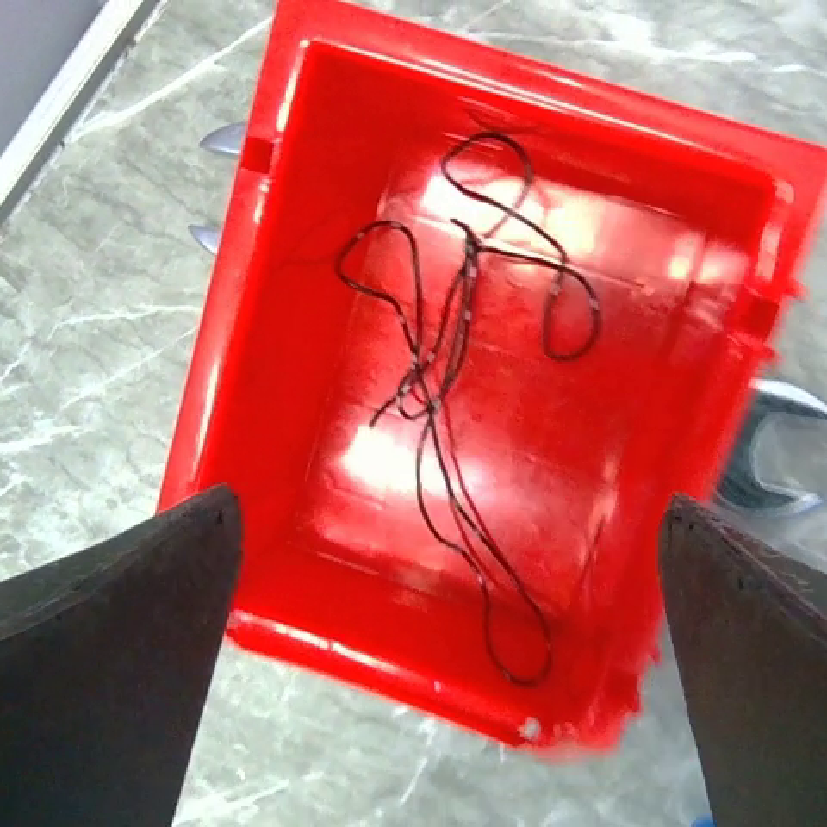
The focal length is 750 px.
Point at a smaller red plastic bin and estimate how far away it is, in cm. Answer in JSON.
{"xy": [378, 610], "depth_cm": 23.6}
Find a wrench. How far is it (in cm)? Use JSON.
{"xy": [753, 495], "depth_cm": 24.2}
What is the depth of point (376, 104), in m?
0.183
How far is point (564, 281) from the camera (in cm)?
23.4
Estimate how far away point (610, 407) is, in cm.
23.7
